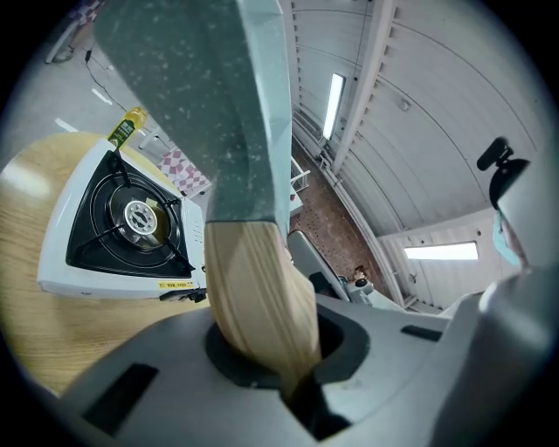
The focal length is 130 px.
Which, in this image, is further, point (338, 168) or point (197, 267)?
point (338, 168)

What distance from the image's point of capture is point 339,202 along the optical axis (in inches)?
122.81

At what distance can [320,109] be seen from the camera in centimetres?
236.3

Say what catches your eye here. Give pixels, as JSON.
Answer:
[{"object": "handle", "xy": [258, 298]}, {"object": "yellow-labelled bottle", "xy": [125, 130]}, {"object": "pan", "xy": [210, 97]}]

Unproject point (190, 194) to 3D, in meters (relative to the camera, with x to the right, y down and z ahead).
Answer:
(-1.178, -0.380, 1.503)

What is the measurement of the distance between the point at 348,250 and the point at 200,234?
3140 millimetres

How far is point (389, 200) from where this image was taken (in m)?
2.017

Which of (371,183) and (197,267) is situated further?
(371,183)

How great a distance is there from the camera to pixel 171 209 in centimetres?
26.1

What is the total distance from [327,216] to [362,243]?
104.8cm

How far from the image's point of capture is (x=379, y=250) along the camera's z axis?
2358 mm

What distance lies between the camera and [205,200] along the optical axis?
7.153 ft

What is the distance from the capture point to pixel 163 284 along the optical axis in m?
0.162

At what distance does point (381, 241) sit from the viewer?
2522 mm

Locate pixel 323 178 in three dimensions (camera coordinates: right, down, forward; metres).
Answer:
(1.130, -1.194, 3.309)

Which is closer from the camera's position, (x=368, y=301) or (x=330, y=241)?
(x=368, y=301)

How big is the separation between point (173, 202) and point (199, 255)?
0.149 meters

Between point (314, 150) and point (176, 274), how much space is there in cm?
373.7
